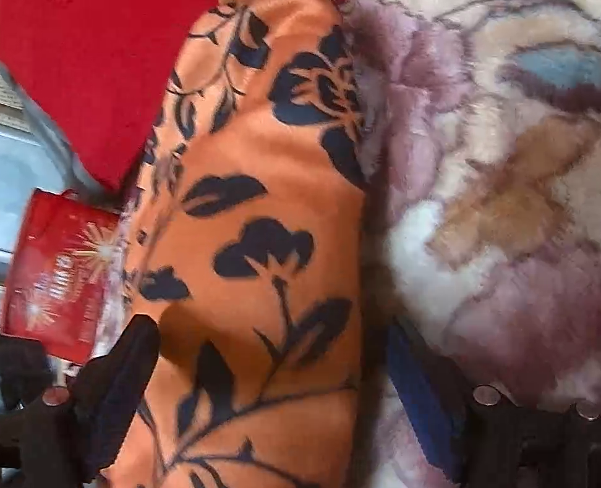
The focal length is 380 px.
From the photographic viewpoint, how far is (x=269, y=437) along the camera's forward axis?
3.68 inches

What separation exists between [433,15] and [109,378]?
16.4cm

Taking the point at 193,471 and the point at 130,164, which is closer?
the point at 193,471

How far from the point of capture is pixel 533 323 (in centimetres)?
8.6

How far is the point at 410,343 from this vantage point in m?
0.099

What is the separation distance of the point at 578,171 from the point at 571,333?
0.138 ft

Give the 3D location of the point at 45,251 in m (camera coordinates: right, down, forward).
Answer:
(-0.442, 0.023, 0.557)

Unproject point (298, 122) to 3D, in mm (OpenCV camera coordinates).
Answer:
(0, -38, 115)

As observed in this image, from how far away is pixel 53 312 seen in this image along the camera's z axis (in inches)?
21.92

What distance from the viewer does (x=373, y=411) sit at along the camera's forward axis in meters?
0.117

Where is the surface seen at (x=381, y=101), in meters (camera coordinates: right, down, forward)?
(0.034, -0.057, 0.145)

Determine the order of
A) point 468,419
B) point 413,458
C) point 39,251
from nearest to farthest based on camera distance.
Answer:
1. point 468,419
2. point 413,458
3. point 39,251

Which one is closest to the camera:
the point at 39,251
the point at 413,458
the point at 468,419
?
the point at 468,419

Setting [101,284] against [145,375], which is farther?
[101,284]

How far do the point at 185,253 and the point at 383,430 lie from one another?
0.281ft

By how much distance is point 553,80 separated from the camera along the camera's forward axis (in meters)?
0.088

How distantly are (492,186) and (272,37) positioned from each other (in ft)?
0.316

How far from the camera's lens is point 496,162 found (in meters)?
0.103

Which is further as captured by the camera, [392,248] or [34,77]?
[34,77]

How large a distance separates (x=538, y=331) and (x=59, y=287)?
683 mm

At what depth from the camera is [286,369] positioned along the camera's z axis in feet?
0.322

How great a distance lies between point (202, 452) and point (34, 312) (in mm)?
622

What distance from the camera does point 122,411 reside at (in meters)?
0.077
